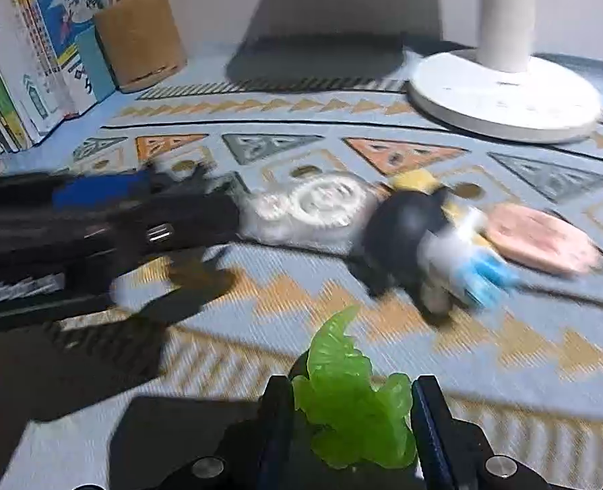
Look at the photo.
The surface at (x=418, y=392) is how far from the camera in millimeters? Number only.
102

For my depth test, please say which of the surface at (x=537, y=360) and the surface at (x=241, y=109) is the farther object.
surface at (x=241, y=109)

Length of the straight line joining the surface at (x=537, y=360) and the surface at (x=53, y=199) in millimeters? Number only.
205

